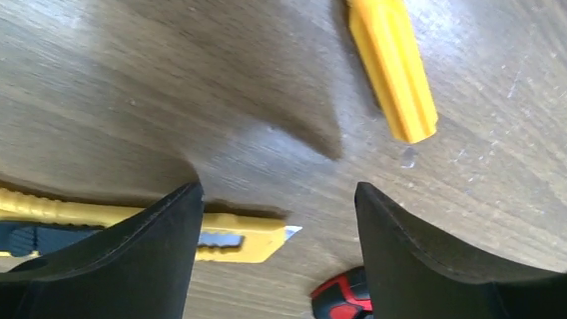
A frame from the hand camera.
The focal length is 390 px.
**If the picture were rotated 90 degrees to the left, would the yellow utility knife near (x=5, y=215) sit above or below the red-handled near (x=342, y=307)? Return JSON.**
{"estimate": "below"}

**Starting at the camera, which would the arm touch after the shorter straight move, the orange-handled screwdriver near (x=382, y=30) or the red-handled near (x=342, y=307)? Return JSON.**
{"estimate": "the orange-handled screwdriver"}

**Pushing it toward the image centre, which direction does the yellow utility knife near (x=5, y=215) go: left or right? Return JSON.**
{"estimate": "right"}

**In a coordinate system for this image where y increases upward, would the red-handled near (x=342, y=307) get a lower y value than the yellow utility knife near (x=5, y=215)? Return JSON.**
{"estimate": "yes"}

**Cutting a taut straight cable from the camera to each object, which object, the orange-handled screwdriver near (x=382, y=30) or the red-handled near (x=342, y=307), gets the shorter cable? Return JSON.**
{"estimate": "the orange-handled screwdriver"}

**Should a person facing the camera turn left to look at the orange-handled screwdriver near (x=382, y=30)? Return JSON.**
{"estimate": "yes"}

